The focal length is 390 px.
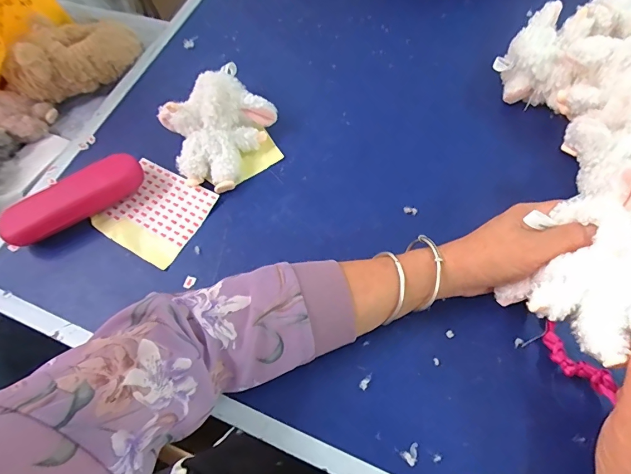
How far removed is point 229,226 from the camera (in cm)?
44.4

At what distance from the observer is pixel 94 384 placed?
0.25 m

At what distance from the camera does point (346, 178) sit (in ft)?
1.48

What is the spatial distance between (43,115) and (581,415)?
70.0 cm

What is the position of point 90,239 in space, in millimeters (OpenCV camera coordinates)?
(-243, 4, 453)

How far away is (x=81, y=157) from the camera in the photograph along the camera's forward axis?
50.1 centimetres

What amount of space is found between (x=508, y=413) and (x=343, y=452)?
14.4 cm

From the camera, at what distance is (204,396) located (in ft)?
0.99

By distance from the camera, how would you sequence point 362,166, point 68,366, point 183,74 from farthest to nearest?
point 183,74 > point 362,166 > point 68,366

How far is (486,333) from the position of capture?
1.142 feet

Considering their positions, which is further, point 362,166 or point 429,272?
point 362,166

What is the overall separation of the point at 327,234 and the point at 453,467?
24.4 centimetres

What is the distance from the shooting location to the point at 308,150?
18.38 inches

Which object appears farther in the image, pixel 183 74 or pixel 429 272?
pixel 183 74

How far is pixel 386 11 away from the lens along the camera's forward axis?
0.56 meters

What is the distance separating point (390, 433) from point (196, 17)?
0.61m

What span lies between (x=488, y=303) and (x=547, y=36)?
0.30 m

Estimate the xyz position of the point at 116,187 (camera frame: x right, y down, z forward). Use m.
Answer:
(-0.214, -0.053, 0.449)

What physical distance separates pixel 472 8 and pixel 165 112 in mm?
427

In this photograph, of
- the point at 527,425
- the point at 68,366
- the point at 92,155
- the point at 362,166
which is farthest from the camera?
the point at 92,155

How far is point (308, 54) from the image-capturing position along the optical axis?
1.806 ft

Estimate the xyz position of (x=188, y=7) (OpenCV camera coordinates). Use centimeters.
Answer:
(-18.4, -33.7, 61.0)

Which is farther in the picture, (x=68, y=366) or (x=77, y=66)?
(x=77, y=66)
